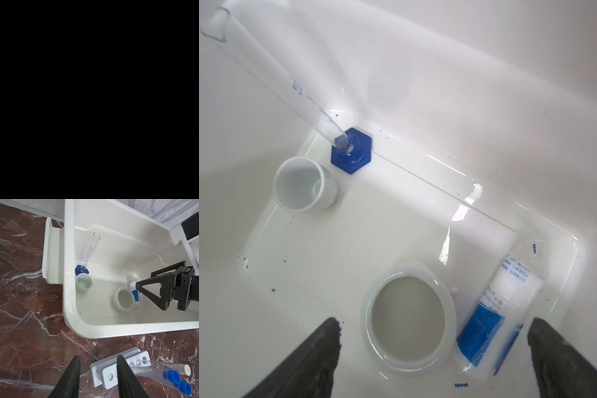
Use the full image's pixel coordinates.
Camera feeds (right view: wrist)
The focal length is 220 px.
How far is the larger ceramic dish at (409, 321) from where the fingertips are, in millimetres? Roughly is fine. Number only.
84
